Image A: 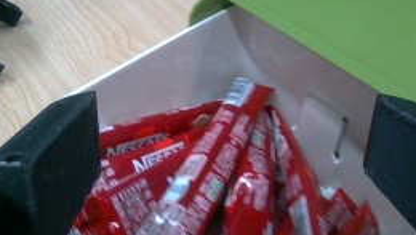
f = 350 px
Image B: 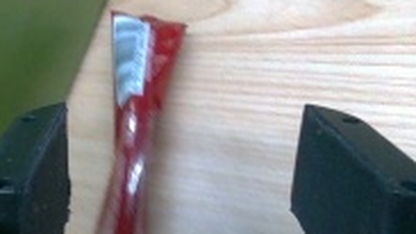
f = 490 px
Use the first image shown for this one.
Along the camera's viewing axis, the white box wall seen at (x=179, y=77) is 20cm out.
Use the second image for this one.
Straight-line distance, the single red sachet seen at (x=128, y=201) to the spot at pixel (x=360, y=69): 9cm.
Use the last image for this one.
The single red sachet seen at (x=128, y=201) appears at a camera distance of 13cm.
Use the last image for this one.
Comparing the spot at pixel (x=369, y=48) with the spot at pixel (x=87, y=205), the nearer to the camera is the spot at pixel (x=87, y=205).
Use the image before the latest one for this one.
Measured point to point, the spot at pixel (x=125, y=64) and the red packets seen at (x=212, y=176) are 7cm apart.
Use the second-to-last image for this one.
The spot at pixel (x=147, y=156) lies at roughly 17cm from the camera.
